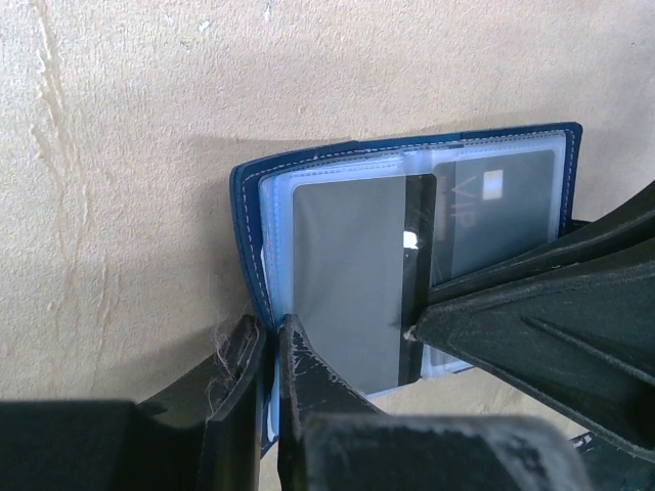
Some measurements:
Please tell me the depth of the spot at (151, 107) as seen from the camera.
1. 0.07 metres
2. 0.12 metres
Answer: 2
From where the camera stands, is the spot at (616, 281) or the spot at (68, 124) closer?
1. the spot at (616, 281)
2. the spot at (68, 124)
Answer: 2
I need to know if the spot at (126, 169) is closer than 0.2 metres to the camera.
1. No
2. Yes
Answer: 2
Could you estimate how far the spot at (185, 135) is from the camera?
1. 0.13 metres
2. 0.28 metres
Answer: 1
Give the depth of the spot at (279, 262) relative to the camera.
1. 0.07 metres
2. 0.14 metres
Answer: 2
